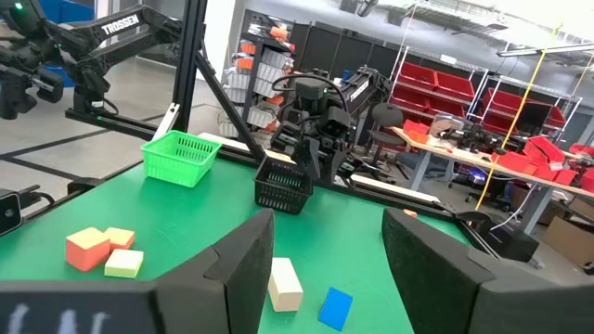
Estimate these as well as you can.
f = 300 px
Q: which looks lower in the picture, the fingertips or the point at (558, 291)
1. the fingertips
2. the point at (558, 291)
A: 2. the point at (558, 291)
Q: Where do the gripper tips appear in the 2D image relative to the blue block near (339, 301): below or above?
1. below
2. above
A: 2. above
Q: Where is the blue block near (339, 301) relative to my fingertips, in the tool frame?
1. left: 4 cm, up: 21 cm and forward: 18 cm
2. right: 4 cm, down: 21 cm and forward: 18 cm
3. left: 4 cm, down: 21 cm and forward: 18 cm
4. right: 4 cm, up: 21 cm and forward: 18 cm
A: 2. right: 4 cm, down: 21 cm and forward: 18 cm
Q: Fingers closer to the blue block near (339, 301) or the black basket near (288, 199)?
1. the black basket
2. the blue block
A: 2. the blue block
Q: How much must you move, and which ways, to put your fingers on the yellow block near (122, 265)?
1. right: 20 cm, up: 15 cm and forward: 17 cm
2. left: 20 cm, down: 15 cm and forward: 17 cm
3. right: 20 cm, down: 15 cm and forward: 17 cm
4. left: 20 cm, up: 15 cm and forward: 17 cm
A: 2. left: 20 cm, down: 15 cm and forward: 17 cm
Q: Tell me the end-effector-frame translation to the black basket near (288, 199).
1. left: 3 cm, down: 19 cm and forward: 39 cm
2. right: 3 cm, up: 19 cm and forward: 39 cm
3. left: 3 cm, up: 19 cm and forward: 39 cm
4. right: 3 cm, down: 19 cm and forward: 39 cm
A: 1. left: 3 cm, down: 19 cm and forward: 39 cm
